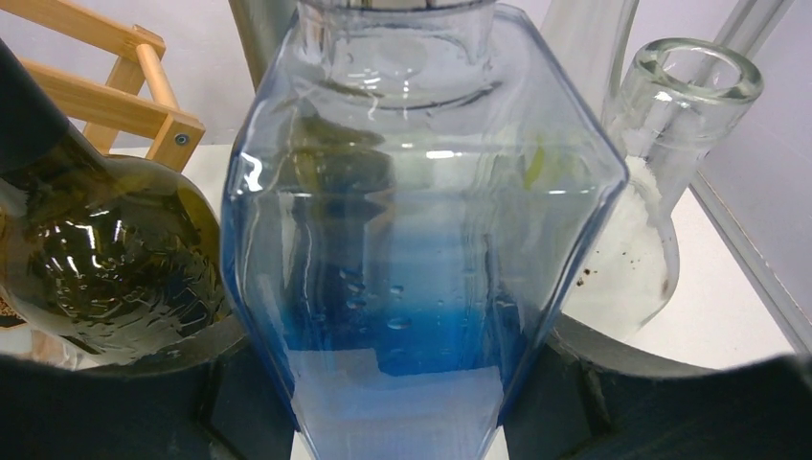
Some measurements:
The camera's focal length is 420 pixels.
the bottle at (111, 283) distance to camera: 14.2 cm.
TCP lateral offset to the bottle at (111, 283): Left by 9.9 cm.
